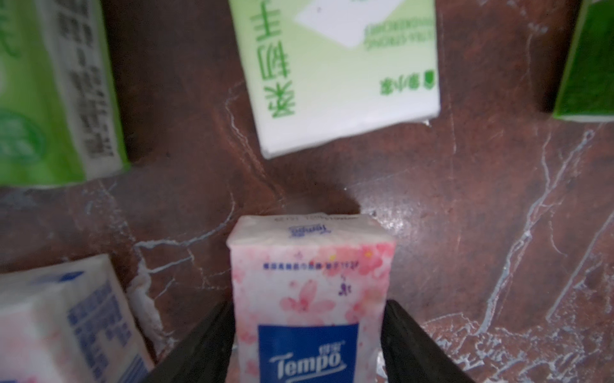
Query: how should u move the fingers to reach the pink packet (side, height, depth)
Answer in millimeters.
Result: right by 2mm, up by 35mm and back by 16mm
